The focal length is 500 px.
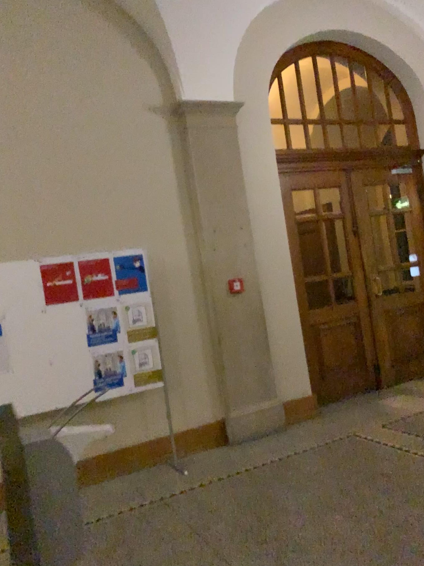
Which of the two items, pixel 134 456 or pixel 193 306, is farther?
pixel 193 306

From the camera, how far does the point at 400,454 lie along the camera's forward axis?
386 cm

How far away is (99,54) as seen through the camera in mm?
4624

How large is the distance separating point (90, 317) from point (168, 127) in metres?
2.02

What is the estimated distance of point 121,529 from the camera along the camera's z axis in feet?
10.8

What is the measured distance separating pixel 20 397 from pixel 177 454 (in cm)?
151

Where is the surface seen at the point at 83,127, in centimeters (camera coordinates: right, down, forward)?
(-115, -139, 451)

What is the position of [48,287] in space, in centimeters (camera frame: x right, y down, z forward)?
(-131, 3, 402)

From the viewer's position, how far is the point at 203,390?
484 cm

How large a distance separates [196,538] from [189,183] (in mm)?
3119

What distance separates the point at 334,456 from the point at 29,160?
352cm

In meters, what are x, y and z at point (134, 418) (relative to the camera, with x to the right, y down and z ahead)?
(-0.68, 1.21, 4.46)

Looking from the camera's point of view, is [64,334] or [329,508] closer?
[329,508]

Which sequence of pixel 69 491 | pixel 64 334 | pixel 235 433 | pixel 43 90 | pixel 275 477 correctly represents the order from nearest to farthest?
pixel 69 491, pixel 275 477, pixel 64 334, pixel 43 90, pixel 235 433

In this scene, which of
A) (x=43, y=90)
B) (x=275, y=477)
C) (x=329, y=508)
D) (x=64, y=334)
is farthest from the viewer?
(x=43, y=90)

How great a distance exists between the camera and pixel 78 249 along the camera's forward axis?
4421 millimetres

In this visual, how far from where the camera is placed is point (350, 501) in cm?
321

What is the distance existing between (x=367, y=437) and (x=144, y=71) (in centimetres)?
394

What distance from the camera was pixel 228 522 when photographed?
125 inches

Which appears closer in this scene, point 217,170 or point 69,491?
point 69,491

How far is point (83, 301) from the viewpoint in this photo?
13.6ft

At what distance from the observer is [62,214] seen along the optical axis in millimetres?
4377

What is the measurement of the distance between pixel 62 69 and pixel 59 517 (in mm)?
4391
